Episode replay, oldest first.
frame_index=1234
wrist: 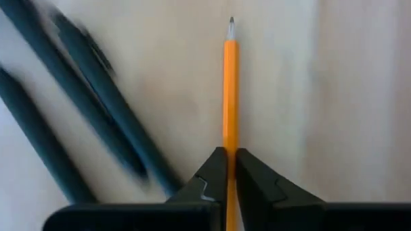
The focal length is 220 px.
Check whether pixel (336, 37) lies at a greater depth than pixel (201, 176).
Yes.
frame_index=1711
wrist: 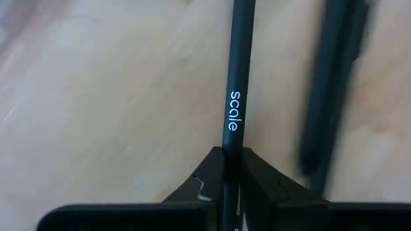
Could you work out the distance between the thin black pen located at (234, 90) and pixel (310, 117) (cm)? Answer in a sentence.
I'd say 4.5 cm.
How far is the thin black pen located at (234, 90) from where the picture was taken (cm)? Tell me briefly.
Estimated at 9.9 cm.
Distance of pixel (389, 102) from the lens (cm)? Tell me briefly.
Roughly 11.6 cm from the viewpoint.
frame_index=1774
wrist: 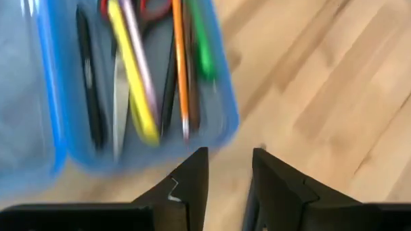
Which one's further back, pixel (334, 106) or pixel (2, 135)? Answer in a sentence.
Pixel (334, 106) is more distant.
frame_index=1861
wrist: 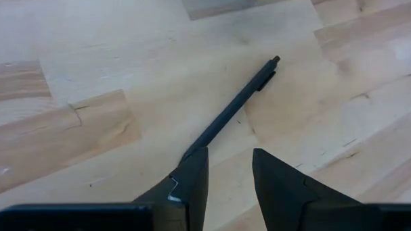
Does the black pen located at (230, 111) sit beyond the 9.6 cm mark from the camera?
Yes.
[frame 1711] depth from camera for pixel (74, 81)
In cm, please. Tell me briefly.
Roughly 11.1 cm.
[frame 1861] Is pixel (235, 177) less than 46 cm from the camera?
Yes.
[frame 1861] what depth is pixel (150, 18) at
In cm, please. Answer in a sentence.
That's 19.9 cm.
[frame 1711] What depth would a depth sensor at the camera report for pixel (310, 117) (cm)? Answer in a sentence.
Pixel (310, 117) sits about 11.1 cm away.
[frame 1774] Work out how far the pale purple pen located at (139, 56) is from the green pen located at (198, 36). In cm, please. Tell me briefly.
approx 6.2 cm
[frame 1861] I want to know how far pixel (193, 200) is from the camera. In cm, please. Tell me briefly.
About 6.2 cm.
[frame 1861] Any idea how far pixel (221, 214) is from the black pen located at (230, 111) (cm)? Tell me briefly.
8.8 cm
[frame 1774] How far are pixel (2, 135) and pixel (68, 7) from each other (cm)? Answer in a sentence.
The distance is about 13.3 cm.
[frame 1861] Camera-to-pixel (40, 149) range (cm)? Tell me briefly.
15.6 cm or so.
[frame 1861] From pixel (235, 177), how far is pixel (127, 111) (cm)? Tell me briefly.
roughly 10.6 cm
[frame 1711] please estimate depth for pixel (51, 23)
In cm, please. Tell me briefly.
Somewhere near 10.9 cm.
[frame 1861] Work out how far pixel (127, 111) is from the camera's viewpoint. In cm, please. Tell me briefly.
Maybe 17.7 cm.
